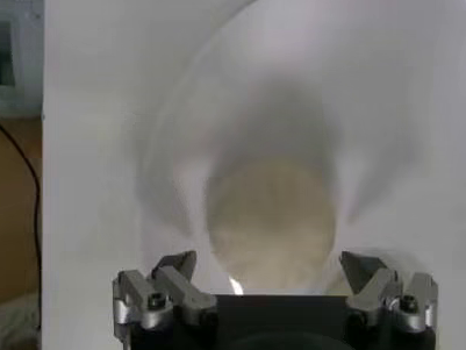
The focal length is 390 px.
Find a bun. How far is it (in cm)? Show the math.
Pixel: (271, 223)
Edges: (207, 223), (335, 223)
Apparent size = 335 - 207 = 128 px
Actual size: about 8.4 cm
Depth = focal length * actual size / apparent size = 390 * 8.4 / 128 = 25.6 cm
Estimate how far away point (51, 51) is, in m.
0.252
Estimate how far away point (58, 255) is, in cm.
25.5
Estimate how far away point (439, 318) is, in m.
0.263
